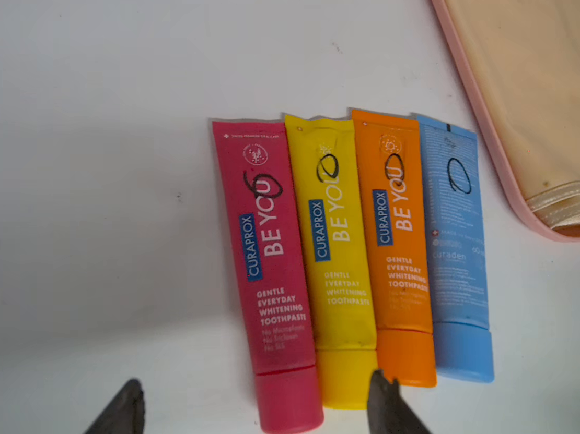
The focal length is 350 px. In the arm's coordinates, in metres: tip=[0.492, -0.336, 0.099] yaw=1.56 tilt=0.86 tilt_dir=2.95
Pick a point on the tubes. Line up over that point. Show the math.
Tubes: at (341, 255)
Where the gripper would land: (216, 370)
Error right in the image ≈ 0.057 m
Error up in the image ≈ 0.050 m
Image right, in the arm's axes = (cos(yaw), sin(yaw)) = (cos(1.56), sin(1.56)) = (0.011, 1.000)
Image up, in the arm's axes = (-sin(yaw), cos(yaw)) = (-1.000, 0.011)
Move = error right × image right + error up × image up = 0.057 × (0.011, 1.000) + 0.050 × (-1.000, 0.011) = (-0.049, 0.058) m
Target = tip + move = (0.492, -0.336) + (-0.049, 0.058) = (0.443, -0.278) m
Length of the move = √((-0.049)² + 0.058²) = 0.076 m
Lined up before the move (within 0.02 m)? 0.076 ≥ 0.02, so no
